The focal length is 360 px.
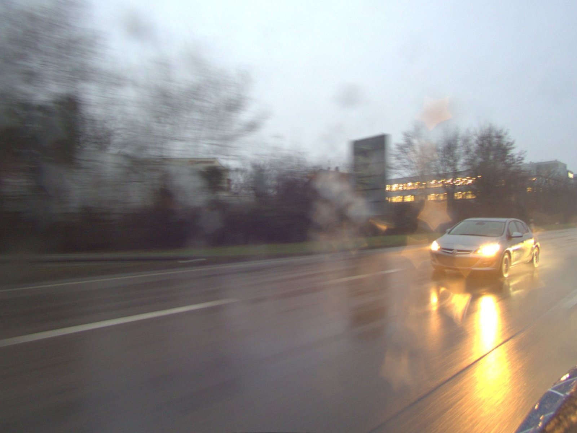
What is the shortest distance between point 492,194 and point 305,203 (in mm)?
30511

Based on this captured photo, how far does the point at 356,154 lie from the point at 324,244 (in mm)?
6359

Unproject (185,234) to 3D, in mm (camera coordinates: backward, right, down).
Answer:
(-15269, -4441, 732)

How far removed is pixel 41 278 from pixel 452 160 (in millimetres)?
43775

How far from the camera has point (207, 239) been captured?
1549 cm

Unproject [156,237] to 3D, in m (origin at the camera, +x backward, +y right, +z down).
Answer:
(-13.70, -5.14, 0.78)

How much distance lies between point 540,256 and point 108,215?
14648mm

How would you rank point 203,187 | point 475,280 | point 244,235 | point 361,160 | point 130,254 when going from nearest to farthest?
point 475,280 < point 130,254 < point 203,187 < point 244,235 < point 361,160

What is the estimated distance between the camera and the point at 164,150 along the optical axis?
1544cm

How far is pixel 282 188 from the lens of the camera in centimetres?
1967

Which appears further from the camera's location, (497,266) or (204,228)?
(204,228)

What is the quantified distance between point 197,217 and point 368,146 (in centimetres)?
1054

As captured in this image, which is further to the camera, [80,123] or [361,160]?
[361,160]

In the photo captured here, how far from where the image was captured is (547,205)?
68.5 meters

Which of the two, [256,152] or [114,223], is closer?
[114,223]

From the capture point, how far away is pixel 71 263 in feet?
29.1

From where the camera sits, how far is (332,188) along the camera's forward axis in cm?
2435

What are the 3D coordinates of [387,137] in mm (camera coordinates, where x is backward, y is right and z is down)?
(-19472, 5282, -4079)

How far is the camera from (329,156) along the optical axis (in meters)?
27.3

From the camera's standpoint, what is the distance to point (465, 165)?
129 ft

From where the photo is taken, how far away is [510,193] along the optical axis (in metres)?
46.5

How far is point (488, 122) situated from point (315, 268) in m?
40.2

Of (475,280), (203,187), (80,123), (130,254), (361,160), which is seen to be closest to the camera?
(475,280)
